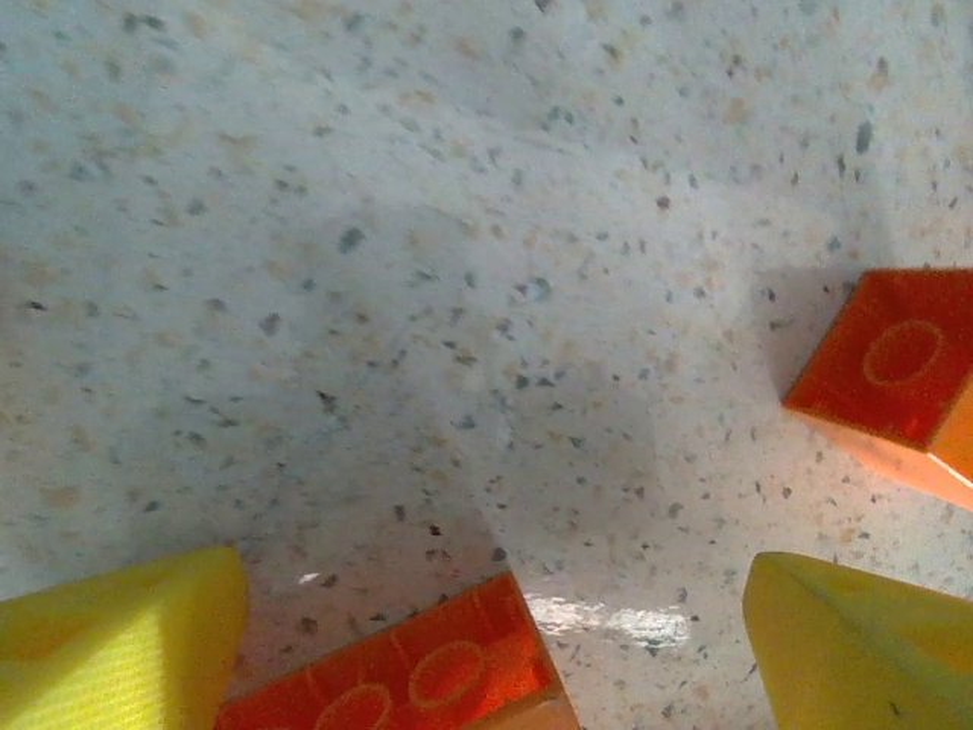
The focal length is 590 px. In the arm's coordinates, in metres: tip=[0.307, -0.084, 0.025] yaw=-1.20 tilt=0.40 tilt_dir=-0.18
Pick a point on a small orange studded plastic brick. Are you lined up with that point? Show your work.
Small orange studded plastic brick: at (887, 384)
Going straight down, the gripper lands at: (477, 542)
Gap right in the image ≈ 0.065 m
Gap up in the image ≈ 0.031 m
Image right, in the arm's axes = (cos(yaw), sin(yaw)) = (cos(-1.20), sin(-1.20)) = (0.362, -0.932)
Image up, in the arm's axes = (-sin(yaw), cos(yaw)) = (0.932, 0.362)
Move = gap right × image right + gap up × image up = 0.065 × (0.362, -0.932) + 0.031 × (0.932, 0.362) = (0.052, -0.049) m
Goal = tip + move = (0.307, -0.084) + (0.052, -0.049) = (0.359, -0.133) m
Length of the move = √(0.052² + (-0.049)²) = 0.071 m
Lined up (within 0.02 m)? 0.071 ≥ 0.02, so no
